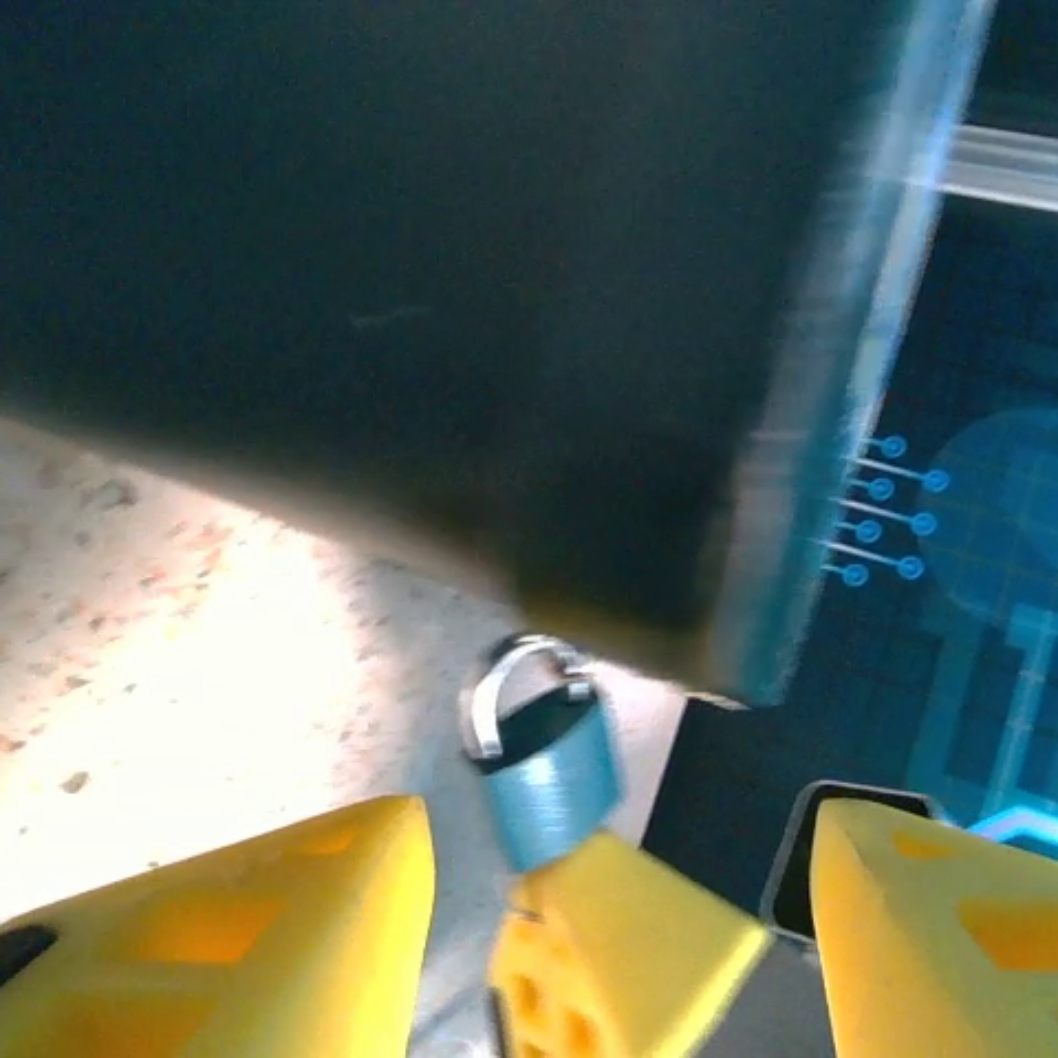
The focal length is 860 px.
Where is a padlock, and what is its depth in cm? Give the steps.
Location: (543, 750)
Opposite edges: (479, 768), (608, 721)
Span in pixels = √((608 - 479)² + (768 - 721)²) = 137 px
True span ≈ 2.2 cm
Distance from the camera = focal length · true span / span in pixels = 860 · 2.2 / 137 = 13.8 cm
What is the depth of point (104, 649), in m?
0.103
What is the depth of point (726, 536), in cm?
5.1
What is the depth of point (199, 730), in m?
0.124
